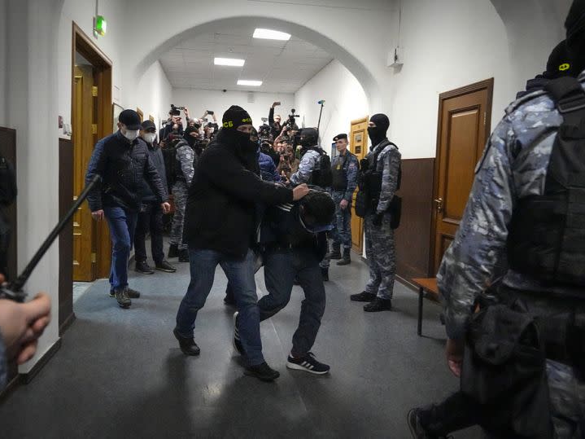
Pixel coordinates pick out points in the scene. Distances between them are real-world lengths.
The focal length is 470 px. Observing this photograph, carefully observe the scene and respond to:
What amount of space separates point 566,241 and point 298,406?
175 cm

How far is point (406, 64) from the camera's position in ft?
18.0

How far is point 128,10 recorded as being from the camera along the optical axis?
209 inches

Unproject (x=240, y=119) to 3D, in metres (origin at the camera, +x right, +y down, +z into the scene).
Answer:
(-0.30, -0.57, 2.72)

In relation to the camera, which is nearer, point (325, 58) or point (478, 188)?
point (478, 188)

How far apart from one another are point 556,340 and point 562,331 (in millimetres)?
26

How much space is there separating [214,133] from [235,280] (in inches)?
242

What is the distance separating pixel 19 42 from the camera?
2.50 metres

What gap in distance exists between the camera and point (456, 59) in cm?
449

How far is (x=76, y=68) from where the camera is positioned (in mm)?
4612

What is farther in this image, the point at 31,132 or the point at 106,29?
the point at 106,29

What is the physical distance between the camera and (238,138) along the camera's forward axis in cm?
271

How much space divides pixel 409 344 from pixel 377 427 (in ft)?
3.98

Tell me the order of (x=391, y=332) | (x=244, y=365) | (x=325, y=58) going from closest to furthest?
(x=244, y=365), (x=391, y=332), (x=325, y=58)

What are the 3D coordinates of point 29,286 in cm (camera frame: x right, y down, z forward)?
(-143, 36, 257)

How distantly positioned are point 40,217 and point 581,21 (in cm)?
264

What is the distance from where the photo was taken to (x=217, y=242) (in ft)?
8.62

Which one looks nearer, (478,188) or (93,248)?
(478,188)

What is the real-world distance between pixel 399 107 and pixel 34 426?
16.0ft

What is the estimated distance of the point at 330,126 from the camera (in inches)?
365

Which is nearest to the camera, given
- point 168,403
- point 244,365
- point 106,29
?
point 168,403

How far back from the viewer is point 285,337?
11.3 ft

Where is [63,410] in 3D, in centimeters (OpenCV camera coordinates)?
(-111, 93, 230)
